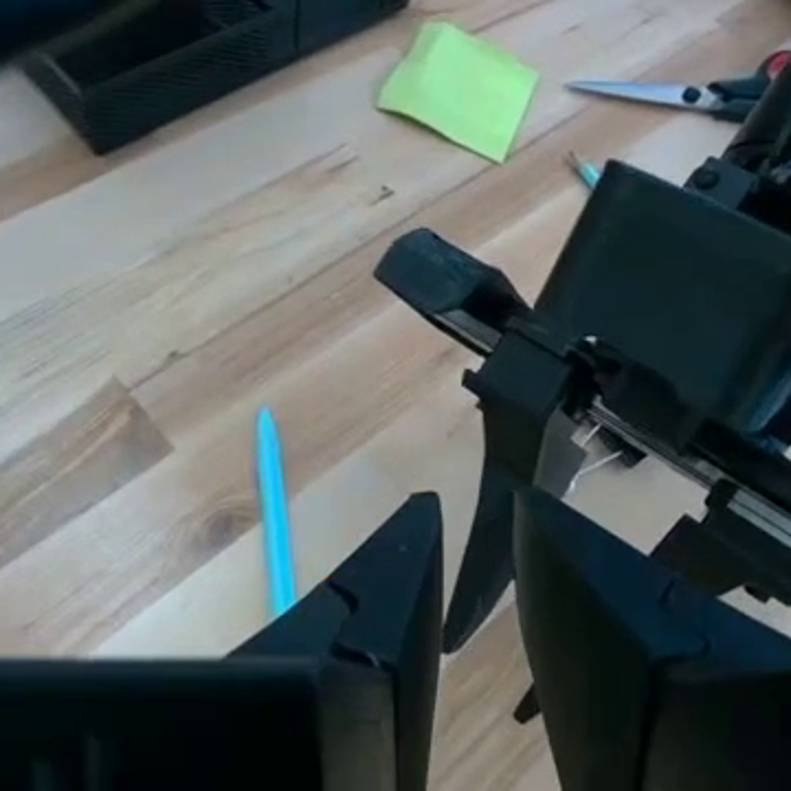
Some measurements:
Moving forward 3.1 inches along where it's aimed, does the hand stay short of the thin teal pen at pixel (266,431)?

Yep.

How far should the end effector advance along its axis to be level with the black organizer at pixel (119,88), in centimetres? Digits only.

24.6

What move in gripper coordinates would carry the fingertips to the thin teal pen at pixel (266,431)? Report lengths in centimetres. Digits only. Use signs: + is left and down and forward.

[7.2, 5.6, 17.3]

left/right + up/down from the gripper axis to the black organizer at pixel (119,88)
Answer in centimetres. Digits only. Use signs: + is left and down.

[14.3, -7.9]

